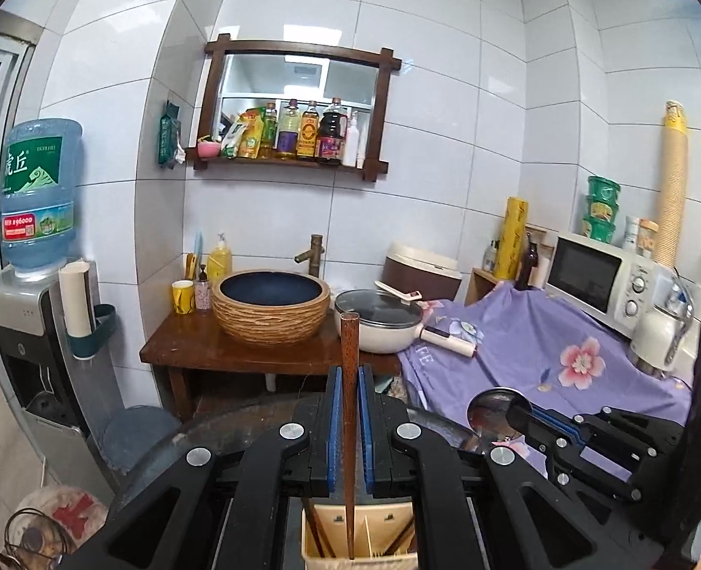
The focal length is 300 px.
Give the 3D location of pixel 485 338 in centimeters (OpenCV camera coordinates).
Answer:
(44.4, 17.3, 91.0)

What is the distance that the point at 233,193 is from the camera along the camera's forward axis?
107.7cm

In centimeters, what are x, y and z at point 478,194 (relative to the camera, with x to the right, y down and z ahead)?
(58.3, -41.8, 125.7)

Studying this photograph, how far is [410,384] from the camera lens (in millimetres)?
866

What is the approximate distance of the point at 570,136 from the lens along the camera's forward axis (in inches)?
35.74

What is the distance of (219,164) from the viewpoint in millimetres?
1031

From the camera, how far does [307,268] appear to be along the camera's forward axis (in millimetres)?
1205

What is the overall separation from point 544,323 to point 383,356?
0.574 metres

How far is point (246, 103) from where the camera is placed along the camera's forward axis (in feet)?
3.202

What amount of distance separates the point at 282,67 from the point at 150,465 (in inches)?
51.70

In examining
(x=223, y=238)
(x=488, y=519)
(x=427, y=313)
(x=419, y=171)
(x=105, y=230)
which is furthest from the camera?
(x=419, y=171)

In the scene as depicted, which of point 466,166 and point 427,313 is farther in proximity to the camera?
point 466,166

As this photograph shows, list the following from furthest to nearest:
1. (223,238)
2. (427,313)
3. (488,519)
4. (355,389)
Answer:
1. (223,238)
2. (427,313)
3. (355,389)
4. (488,519)

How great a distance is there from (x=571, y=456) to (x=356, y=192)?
115.6 cm

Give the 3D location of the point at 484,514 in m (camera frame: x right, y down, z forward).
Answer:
(0.034, 0.058, 0.055)

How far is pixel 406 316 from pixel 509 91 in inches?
48.32

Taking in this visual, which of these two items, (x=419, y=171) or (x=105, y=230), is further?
(x=419, y=171)

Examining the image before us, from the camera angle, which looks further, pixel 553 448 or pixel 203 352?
pixel 203 352

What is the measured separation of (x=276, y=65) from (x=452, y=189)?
91.1cm

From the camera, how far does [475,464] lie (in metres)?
0.069

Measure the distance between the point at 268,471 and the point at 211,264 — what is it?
44.43 inches

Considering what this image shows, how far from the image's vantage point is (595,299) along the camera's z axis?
765 mm

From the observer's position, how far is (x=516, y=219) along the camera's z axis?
44.19 inches
